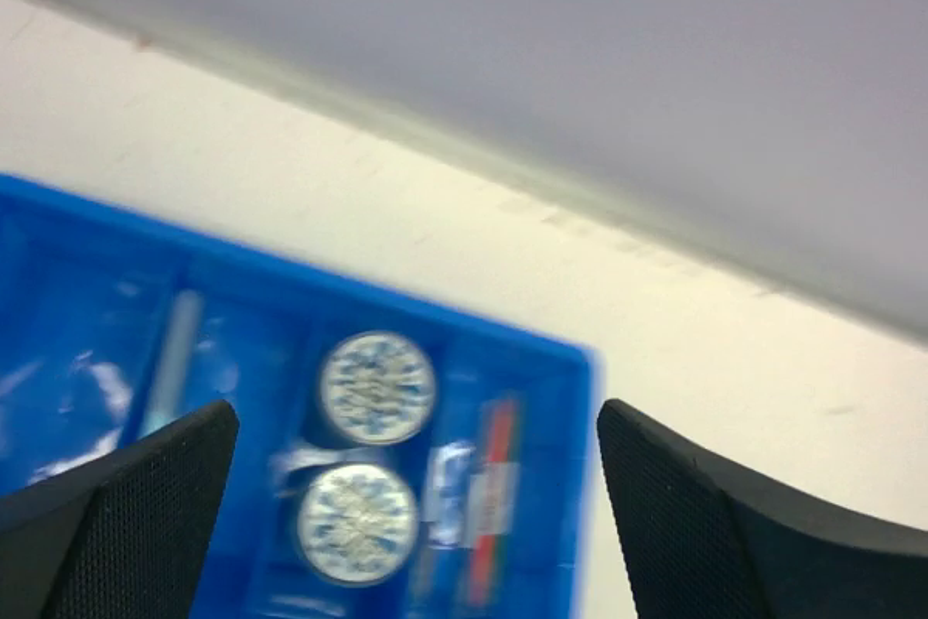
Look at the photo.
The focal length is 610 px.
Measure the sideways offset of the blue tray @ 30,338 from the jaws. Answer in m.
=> left by 0.221 meters
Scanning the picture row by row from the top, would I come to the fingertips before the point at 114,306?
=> no
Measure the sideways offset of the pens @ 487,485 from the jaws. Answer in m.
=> right by 0.039 meters
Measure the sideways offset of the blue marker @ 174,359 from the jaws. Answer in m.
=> left by 0.144 meters
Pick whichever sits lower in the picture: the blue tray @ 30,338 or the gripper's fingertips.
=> the gripper's fingertips
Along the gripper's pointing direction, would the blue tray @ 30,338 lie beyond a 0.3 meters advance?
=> no
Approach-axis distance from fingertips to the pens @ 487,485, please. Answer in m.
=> 0.117 meters
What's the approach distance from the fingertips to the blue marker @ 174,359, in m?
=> 0.140 meters
